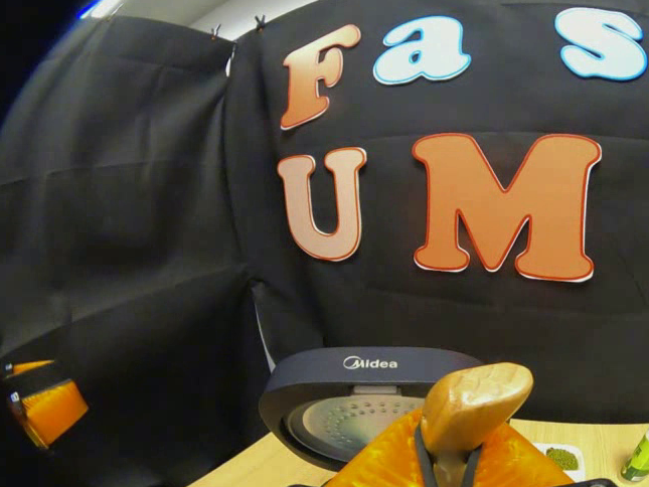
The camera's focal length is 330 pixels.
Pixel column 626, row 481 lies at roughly 0.202 m from the camera.
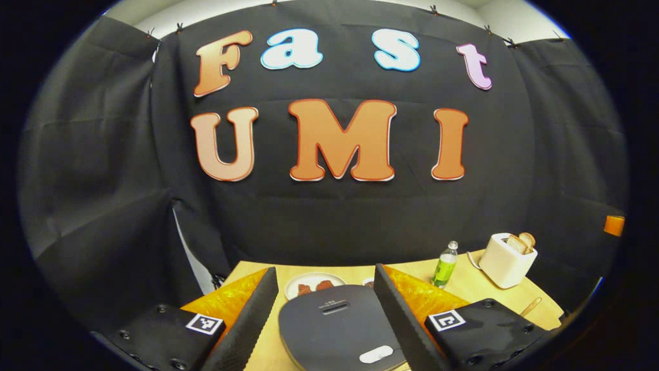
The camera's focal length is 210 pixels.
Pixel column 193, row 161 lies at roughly 0.790 m from the camera.
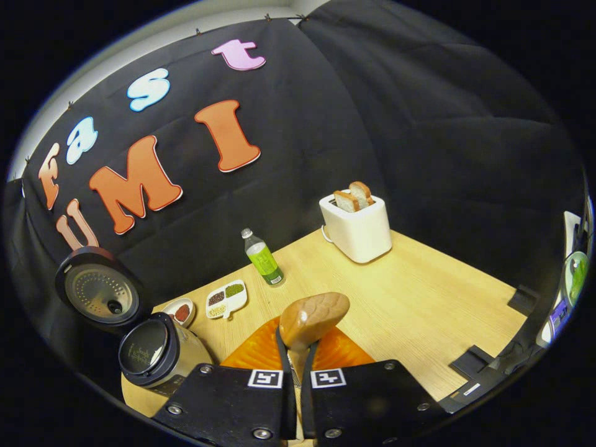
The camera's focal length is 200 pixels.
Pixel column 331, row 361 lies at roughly 0.076 m from the camera.
